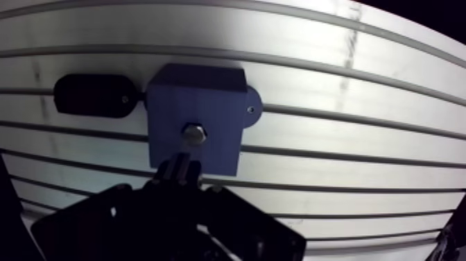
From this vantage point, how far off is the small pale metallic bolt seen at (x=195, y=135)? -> That's 0.201 metres.
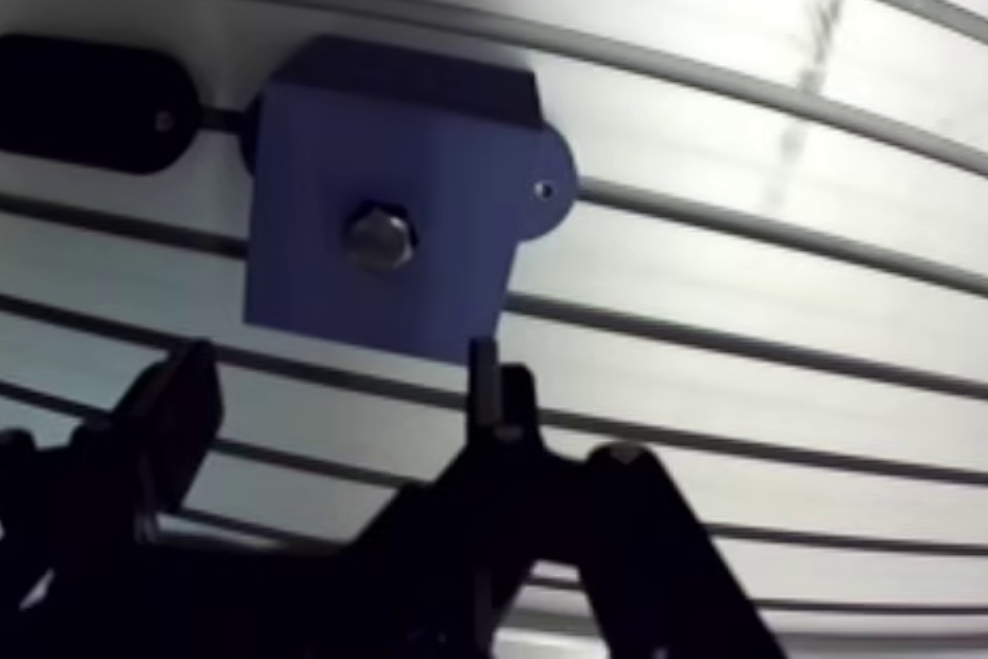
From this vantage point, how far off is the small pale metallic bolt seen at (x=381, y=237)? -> That's 0.215 metres.
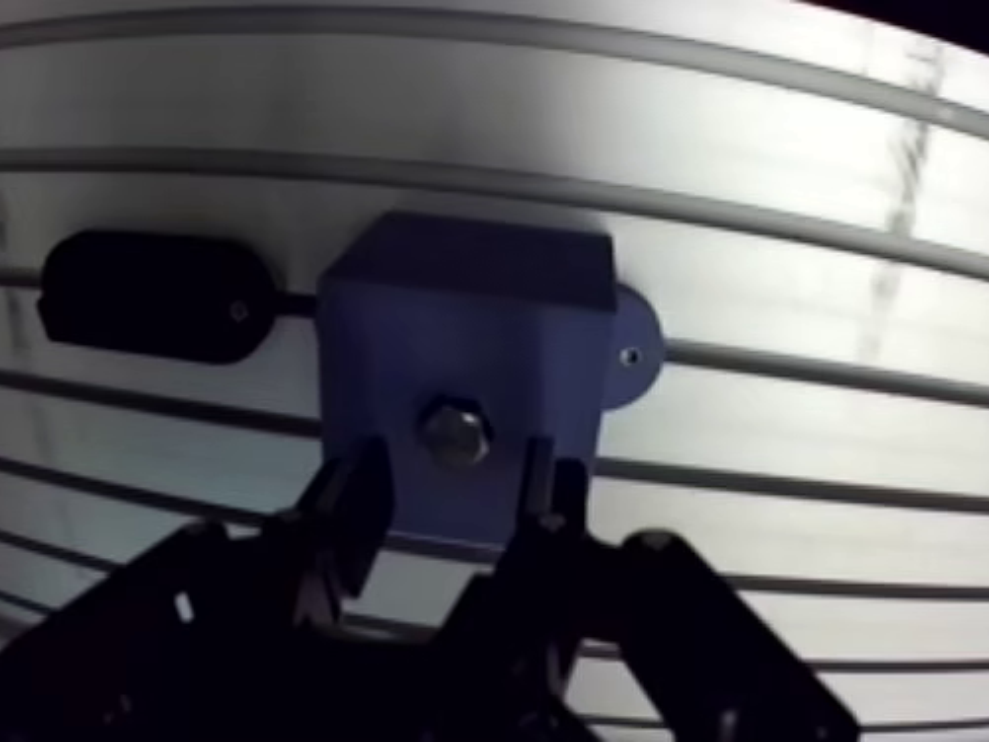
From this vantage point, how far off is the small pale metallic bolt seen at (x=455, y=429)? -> That's 0.187 metres.
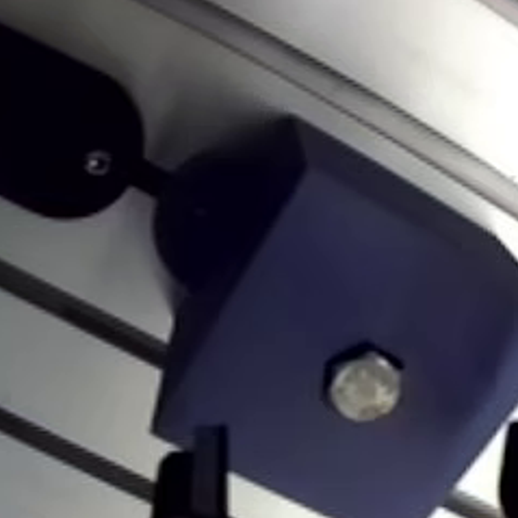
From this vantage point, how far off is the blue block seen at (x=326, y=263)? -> That's 0.179 metres.
